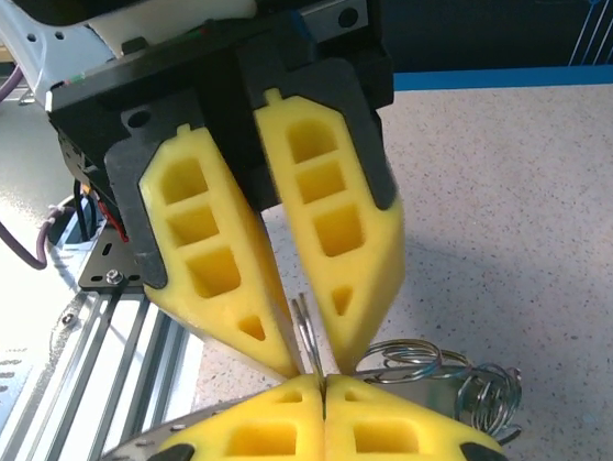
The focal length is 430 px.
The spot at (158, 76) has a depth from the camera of 11.3 cm.
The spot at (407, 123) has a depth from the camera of 55.0 cm.
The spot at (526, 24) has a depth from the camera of 60.7 cm.
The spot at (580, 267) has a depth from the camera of 37.6 cm.
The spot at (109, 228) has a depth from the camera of 43.6 cm.
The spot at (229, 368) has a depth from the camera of 33.1 cm.
